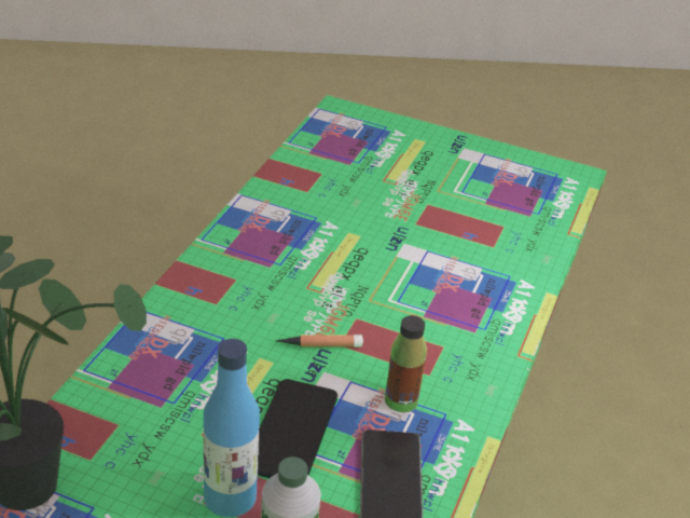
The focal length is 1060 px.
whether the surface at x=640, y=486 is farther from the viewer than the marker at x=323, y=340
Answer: yep
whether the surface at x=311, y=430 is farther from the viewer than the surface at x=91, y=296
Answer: nope
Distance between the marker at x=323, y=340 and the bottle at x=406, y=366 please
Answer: roughly 16 cm
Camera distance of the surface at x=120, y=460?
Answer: roughly 125 cm
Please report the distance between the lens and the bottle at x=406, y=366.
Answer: roughly 129 cm
